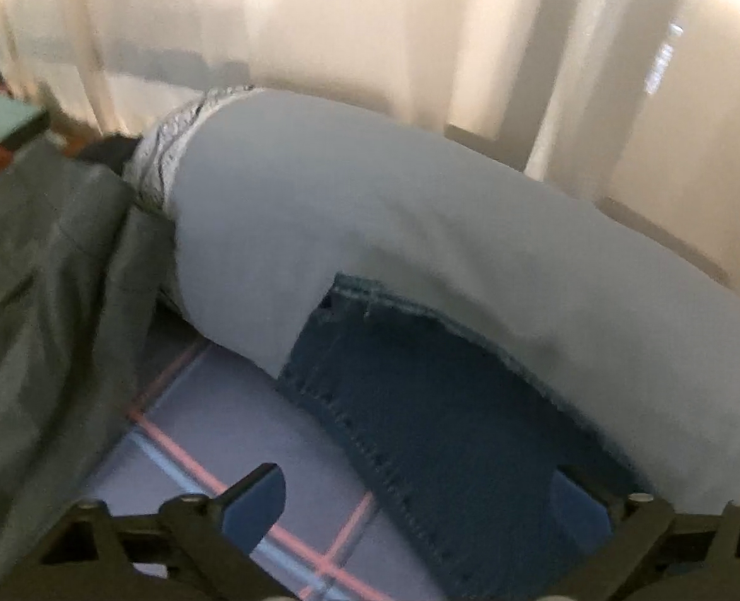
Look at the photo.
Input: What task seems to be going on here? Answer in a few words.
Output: Handling fabric on a bed
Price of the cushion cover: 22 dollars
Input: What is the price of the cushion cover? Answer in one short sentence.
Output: The cushion cover costs 22 dollars.
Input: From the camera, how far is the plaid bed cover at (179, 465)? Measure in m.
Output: 0.256
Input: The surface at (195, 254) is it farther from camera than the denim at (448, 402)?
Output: yes
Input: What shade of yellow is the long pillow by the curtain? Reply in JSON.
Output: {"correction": "The long pillow by the curtain is not yellow.", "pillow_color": "grey"}
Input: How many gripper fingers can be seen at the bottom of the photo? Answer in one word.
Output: Two
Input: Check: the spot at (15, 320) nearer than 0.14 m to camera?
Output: no
